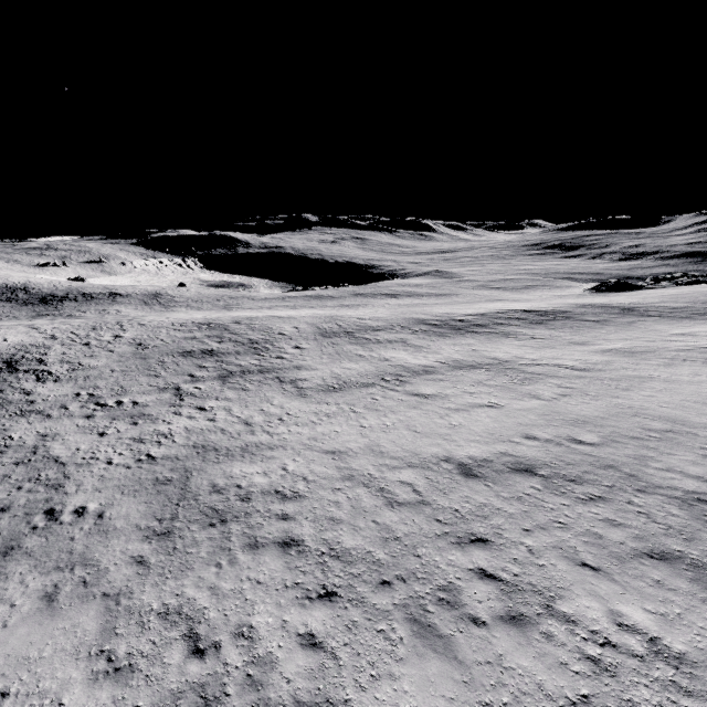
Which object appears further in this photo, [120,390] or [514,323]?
[514,323]

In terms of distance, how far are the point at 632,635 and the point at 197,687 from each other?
819 centimetres

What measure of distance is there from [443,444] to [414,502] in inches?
157

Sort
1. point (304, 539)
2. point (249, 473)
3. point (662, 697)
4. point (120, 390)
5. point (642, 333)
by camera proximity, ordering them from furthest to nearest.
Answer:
point (642, 333)
point (120, 390)
point (249, 473)
point (304, 539)
point (662, 697)

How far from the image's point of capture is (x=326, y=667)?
262 inches

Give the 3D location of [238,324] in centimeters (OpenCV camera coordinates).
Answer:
(-1389, -352, 4253)

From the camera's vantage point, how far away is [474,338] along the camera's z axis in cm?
3428

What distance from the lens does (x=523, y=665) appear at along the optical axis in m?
6.35

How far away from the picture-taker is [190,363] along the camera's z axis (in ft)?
96.3

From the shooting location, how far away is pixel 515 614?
7.27 metres

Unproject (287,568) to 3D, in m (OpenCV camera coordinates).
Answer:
(-1.68, 5.50, 9.05)

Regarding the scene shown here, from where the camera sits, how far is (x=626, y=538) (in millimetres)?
8883

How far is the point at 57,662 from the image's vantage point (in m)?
7.32

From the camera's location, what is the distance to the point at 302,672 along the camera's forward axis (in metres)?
6.61

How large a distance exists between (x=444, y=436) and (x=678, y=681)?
379 inches

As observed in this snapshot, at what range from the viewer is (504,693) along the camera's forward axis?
5.97 metres

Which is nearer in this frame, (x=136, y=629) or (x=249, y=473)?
(x=136, y=629)

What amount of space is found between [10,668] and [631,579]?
1330 centimetres

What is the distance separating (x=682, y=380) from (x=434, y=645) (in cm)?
2083

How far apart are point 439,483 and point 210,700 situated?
8.06 m

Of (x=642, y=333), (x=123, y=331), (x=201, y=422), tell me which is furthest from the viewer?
(x=123, y=331)

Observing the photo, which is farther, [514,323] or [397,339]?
[514,323]

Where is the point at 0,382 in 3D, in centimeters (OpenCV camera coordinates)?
(-2577, 214, 2581)
